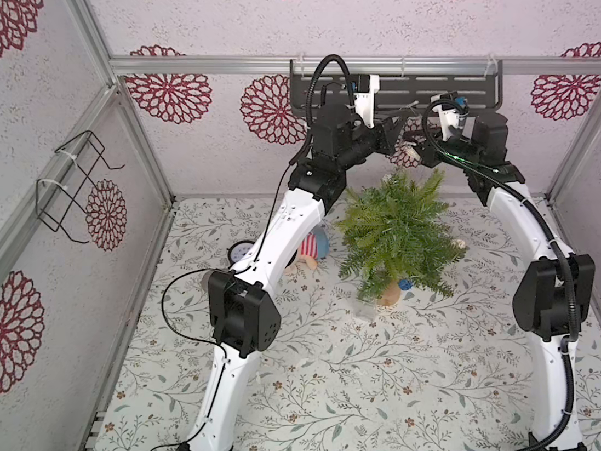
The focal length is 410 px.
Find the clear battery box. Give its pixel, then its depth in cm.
(359, 309), 96.2 cm
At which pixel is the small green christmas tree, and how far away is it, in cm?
(395, 232), 76.4 cm
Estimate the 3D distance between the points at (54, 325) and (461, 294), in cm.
89.3
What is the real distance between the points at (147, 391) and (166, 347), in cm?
10.0
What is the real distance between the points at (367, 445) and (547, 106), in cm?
92.4
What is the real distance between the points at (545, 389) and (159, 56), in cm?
104.0
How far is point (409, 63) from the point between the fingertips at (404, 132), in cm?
16.8
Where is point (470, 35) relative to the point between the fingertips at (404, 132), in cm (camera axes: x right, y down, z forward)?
14.8, -22.0, 0.6
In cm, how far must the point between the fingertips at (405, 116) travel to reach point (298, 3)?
33.8
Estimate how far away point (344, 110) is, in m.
0.66
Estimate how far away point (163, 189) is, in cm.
122.2
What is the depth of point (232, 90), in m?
1.01
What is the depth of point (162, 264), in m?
1.09
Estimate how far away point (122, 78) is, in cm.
96.9
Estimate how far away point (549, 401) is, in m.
0.65
